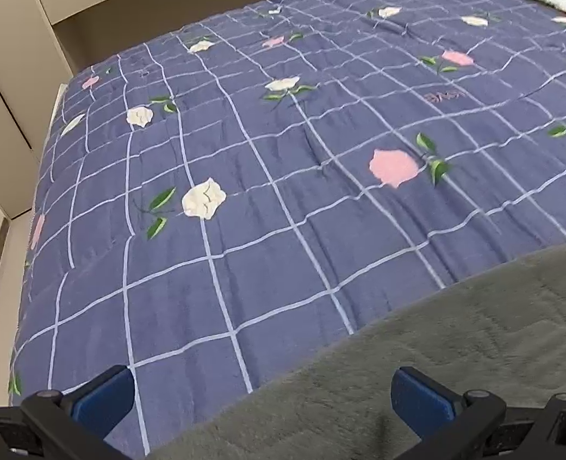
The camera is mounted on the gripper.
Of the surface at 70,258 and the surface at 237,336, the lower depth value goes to the surface at 237,336.
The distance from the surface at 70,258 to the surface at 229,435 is 25.3 cm.
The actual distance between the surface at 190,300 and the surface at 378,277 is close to 12.7 cm.
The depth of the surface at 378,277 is 25.4 cm.
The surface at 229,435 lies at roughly 16.1 cm from the camera.
